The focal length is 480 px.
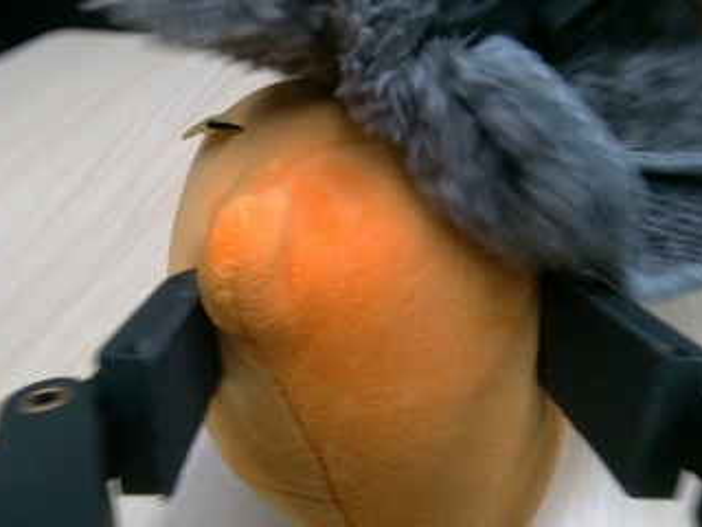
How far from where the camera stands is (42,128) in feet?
1.162

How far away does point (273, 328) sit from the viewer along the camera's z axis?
0.072 metres

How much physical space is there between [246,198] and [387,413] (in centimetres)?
4.1

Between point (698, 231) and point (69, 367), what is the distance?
22.4 centimetres

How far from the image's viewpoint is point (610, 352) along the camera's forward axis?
0.075 metres

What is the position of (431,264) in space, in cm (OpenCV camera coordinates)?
(1.3, 0.0, 7.7)

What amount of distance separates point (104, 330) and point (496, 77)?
200 mm

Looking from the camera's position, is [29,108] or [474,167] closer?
[474,167]

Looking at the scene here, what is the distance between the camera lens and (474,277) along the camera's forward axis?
81 millimetres

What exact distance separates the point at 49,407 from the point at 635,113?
126 millimetres

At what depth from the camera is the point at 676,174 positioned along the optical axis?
0.105 metres

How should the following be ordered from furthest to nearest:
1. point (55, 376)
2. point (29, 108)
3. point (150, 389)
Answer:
point (29, 108)
point (55, 376)
point (150, 389)

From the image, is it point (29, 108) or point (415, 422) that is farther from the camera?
point (29, 108)

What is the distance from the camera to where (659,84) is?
0.355 ft

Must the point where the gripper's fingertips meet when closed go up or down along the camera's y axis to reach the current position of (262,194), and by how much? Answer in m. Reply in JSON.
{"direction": "up", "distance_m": 0.018}

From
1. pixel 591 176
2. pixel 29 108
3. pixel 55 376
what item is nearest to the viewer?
pixel 591 176

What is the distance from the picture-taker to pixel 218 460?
0.554 ft

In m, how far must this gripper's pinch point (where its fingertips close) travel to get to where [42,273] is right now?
0.210

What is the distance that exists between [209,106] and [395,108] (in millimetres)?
326

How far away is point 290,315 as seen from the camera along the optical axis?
0.071 m

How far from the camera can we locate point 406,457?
8.0cm

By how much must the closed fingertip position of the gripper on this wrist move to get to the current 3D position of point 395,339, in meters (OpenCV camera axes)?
(0.001, 0.004, -0.038)

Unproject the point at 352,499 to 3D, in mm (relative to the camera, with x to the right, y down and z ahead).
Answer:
(0, 41, 82)

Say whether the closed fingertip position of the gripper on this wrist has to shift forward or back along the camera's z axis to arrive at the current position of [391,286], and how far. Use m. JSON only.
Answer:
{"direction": "back", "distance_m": 0.039}

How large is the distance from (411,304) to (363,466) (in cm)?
2.9

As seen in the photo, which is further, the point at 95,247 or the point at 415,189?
the point at 95,247

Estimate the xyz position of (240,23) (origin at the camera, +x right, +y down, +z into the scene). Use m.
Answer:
(-0.021, -0.046, 0.091)
